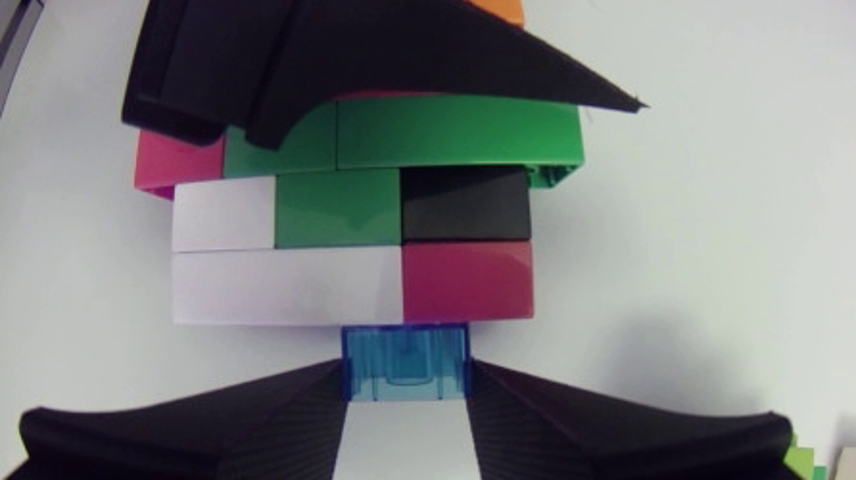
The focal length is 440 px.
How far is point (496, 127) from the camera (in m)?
0.102
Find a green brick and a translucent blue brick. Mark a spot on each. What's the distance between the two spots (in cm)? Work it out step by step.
Green brick: at (338, 206), depth ≈ 10.6 cm
Translucent blue brick: at (405, 361), depth ≈ 10.1 cm
Difference in the image plane ≈ 4.1 cm
Depth difference = 10.6 − 10.1 = 0.5 cm
Distance = √(difference in the image plane² + depth difference²) = √(4.1² + 0.5²) = 4.1 cm
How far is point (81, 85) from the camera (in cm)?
16.7
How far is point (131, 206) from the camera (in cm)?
14.9
